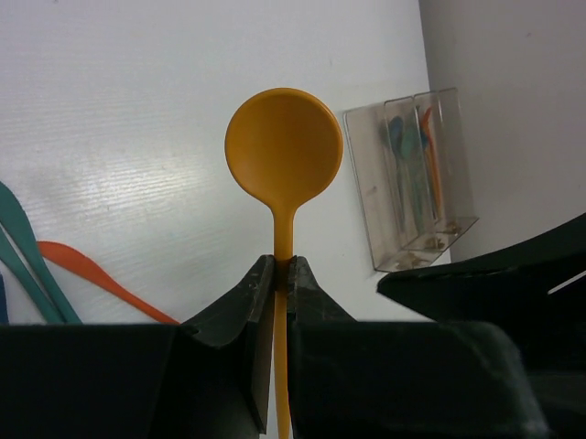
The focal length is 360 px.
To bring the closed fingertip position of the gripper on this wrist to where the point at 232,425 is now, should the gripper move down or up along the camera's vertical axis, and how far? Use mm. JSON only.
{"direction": "down", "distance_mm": 23}

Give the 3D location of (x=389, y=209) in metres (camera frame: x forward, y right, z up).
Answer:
(0.534, 0.140, 0.022)

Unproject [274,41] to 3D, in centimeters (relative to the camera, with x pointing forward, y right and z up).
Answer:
(37.7, -2.2, 19.4)

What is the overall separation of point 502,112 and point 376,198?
310mm

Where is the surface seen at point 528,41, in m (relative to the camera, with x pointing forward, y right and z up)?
(0.562, 0.371, 0.291)

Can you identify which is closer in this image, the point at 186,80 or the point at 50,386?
the point at 50,386

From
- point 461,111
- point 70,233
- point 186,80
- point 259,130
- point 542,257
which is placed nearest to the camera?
point 259,130

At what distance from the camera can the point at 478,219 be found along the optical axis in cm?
65.5

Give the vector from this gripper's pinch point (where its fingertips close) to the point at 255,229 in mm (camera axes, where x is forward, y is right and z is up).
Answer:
(212, -34, 12)

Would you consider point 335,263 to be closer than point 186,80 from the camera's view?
No

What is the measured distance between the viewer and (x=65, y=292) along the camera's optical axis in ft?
0.80

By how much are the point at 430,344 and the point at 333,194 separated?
1.367ft

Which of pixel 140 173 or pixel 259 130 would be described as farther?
pixel 140 173

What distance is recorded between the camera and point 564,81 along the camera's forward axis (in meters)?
0.55

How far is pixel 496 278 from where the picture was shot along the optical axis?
177 mm

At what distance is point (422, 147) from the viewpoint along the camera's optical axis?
600 millimetres

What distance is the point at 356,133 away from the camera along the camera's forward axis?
0.48 metres

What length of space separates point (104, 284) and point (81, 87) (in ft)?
0.47

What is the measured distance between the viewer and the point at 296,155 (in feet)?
0.42

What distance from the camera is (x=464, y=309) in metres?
0.19

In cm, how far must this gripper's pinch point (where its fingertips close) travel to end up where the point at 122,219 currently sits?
17.6

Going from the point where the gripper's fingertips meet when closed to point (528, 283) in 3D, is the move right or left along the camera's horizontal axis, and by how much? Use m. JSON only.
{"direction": "right", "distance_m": 0.124}

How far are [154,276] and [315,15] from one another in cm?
34.7

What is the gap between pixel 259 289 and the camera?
0.10 metres

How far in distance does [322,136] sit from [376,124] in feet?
1.36

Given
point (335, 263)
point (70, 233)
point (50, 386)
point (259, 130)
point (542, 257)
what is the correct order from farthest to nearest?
1. point (335, 263)
2. point (70, 233)
3. point (542, 257)
4. point (259, 130)
5. point (50, 386)

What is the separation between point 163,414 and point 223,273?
305mm
